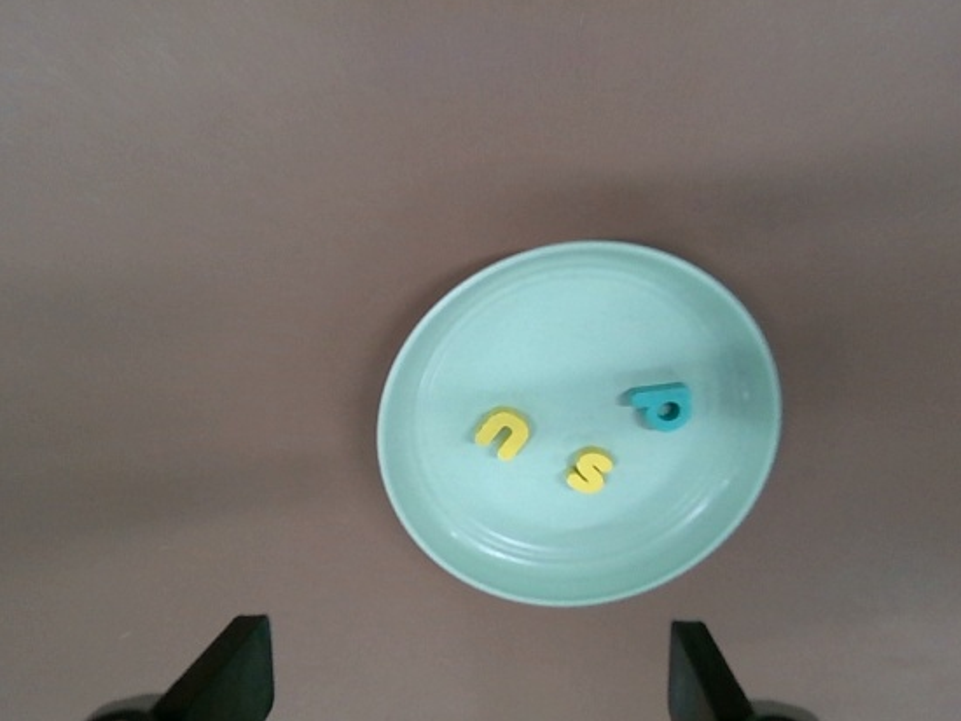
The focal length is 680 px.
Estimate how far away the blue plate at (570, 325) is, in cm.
32.8
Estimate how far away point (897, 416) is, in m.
0.369
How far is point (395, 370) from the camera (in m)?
0.308
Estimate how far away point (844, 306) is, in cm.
34.2
